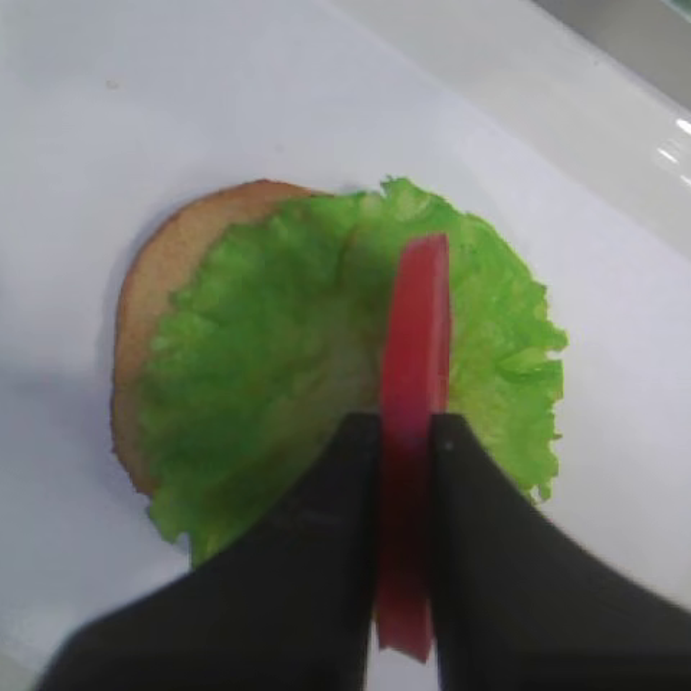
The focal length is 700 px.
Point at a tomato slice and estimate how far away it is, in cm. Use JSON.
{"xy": [415, 389], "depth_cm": 11.2}
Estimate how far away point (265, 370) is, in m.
0.182
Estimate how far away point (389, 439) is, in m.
0.111
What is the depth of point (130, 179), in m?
0.194
